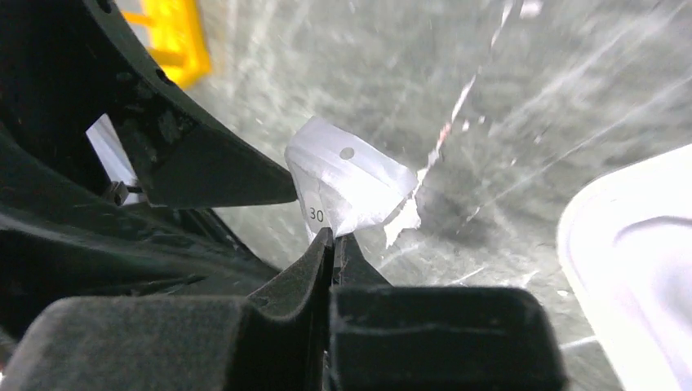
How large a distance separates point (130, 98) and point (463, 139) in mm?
158

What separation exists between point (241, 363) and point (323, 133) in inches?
4.83

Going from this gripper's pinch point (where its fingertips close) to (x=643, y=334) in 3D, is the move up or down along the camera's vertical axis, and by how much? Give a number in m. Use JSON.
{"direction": "down", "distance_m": 0.039}

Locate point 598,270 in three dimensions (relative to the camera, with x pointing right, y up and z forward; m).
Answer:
(0.105, -0.033, 0.149)

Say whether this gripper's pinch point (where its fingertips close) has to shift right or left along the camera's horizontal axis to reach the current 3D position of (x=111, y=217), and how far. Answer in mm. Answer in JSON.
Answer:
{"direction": "left", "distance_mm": 64}

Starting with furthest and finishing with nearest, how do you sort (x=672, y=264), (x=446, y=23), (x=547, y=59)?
1. (x=446, y=23)
2. (x=547, y=59)
3. (x=672, y=264)

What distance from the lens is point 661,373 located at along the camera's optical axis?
14.1 cm

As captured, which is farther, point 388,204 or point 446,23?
point 446,23

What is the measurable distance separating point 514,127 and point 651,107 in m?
0.052

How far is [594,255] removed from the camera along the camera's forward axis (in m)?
0.149

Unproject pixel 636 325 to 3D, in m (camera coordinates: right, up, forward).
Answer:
(0.117, -0.054, 0.144)

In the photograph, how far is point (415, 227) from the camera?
0.712 ft

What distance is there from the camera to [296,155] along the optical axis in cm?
15.0

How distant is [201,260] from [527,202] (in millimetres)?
149

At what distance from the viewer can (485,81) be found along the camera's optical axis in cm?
17.7

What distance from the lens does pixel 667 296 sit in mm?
136

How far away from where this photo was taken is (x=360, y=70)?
22.3 centimetres

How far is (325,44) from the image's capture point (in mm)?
237

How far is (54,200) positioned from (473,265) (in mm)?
184

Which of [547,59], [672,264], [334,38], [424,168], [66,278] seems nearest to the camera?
[66,278]

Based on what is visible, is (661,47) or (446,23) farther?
(446,23)

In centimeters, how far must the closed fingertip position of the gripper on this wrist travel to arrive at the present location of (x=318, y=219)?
1.2

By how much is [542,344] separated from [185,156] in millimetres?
163

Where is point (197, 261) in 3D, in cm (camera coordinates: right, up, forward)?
(-5.1, -2.2, 11.6)

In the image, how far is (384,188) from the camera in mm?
128

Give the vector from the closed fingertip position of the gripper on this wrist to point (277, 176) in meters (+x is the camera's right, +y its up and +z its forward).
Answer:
(-0.031, 0.027, 0.024)

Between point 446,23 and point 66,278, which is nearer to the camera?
point 66,278
